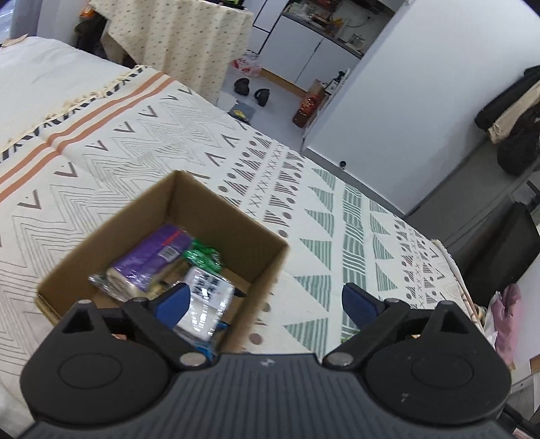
- sensor-to-open cardboard box at <216, 216> distance: 28.0 cm
- sensor-to-purple packet at <152, 257> distance: 24.1 cm
- sensor-to-green wrapper at <203, 257> distance: 27.0 cm
- sensor-to-point at <58, 267> distance: 14.1 cm
